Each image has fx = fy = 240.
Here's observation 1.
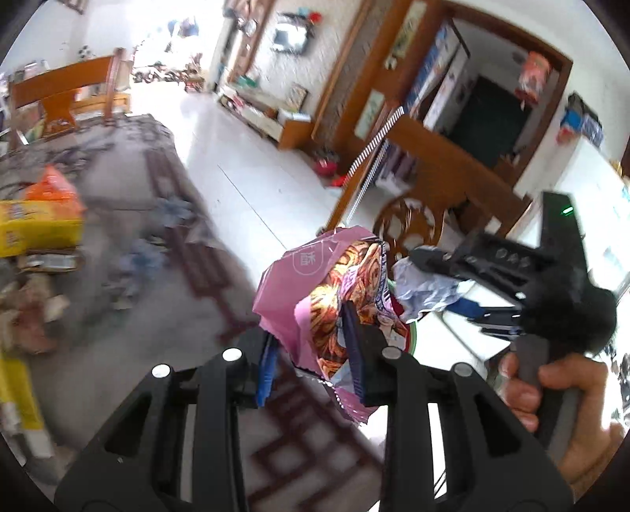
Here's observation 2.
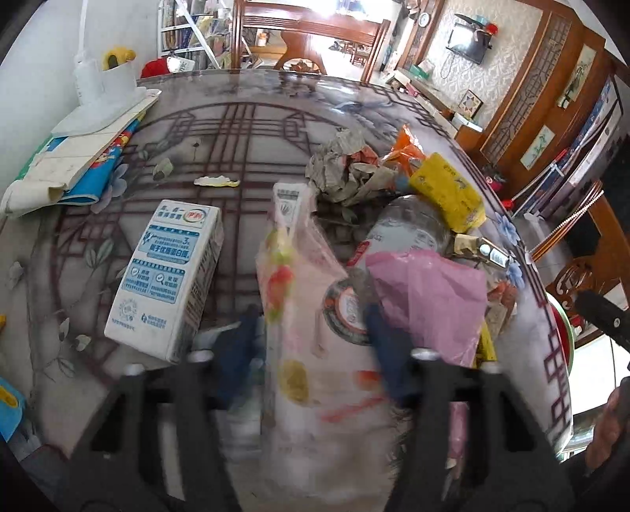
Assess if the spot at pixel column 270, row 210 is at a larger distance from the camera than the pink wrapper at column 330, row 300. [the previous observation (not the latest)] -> yep
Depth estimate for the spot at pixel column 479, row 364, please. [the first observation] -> ~47.6 inches
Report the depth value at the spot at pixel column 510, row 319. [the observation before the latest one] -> ~5.8 inches
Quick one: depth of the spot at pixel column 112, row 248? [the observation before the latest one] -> ~8.0 inches
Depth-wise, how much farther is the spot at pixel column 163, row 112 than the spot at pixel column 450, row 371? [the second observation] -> ~9.4 inches
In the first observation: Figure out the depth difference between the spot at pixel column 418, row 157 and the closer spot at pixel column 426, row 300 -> ~12.6 inches
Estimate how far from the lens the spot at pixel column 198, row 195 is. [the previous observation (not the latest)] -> ~12.8 inches
